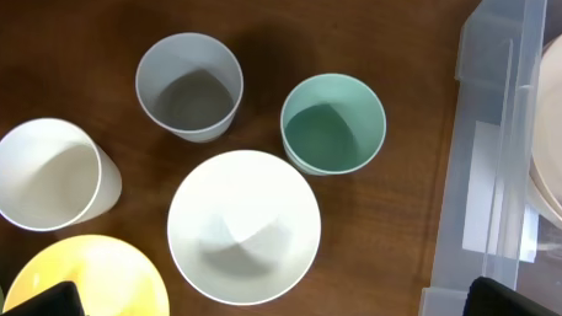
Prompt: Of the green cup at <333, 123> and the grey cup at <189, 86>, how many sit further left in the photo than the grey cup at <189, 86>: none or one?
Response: None

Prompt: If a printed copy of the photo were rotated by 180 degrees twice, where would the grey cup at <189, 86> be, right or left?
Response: Left

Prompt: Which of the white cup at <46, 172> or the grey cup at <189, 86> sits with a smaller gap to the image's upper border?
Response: The grey cup

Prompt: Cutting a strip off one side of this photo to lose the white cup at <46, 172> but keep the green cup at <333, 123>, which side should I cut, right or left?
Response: Left

